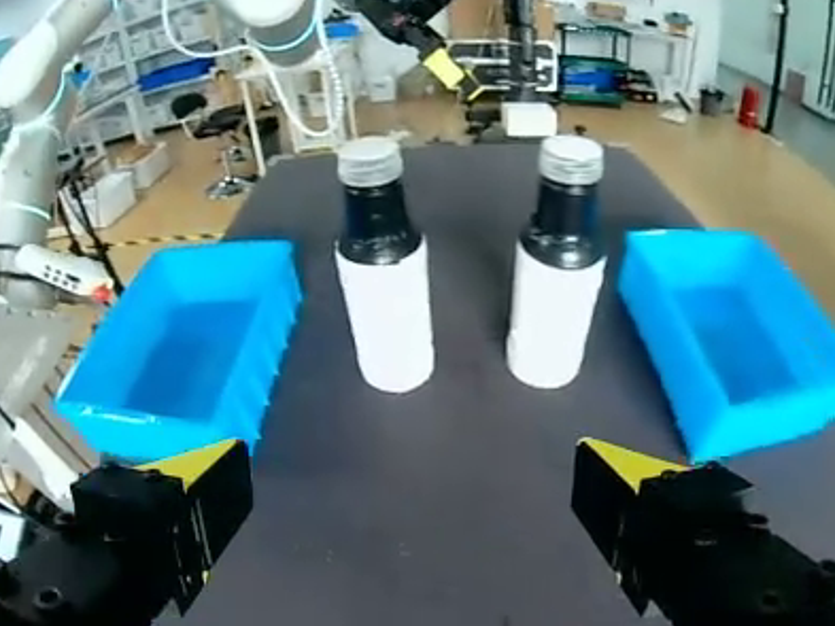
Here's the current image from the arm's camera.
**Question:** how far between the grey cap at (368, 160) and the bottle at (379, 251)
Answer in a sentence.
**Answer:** The distance of the grey cap at (368, 160) from the bottle at (379, 251) is about 6.0 cm.

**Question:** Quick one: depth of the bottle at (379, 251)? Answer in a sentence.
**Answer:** The distance between the camera and the bottle at (379, 251) comes out to 28.5 cm.

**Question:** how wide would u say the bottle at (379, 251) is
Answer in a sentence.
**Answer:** A gripper closing on the bottle at (379, 251) needs an opening of about 5.9 cm.

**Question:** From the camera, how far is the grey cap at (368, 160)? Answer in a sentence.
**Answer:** In this image, the depth of the grey cap at (368, 160) is roughly 25.5 cm.

